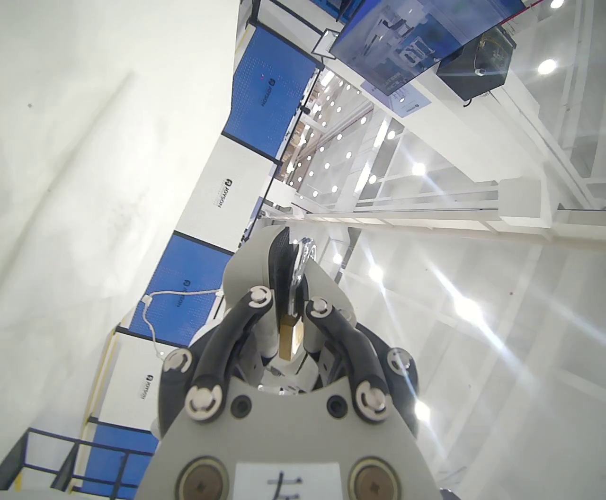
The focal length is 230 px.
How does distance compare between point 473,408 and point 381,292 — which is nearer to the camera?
point 473,408

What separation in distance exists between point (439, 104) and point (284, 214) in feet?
14.672

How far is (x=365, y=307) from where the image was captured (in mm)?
4901

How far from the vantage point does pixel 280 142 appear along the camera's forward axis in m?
2.915

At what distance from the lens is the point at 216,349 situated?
0.232ft

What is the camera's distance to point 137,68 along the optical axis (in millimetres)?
161

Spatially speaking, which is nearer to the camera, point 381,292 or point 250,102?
point 250,102

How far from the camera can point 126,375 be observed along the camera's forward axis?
323.6cm

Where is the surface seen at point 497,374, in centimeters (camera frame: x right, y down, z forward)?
(304.9, 186.2, 316.8)

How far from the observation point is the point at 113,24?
11.7 cm

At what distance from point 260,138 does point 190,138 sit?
277.6cm

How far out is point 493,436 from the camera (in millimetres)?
2978

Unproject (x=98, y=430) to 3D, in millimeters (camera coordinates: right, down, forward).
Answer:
(-3033, 2786, 3187)

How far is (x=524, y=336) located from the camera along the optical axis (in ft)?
10.043

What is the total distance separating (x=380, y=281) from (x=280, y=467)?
204.57 inches

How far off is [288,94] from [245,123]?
0.659m

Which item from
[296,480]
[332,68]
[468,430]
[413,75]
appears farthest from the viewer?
[468,430]
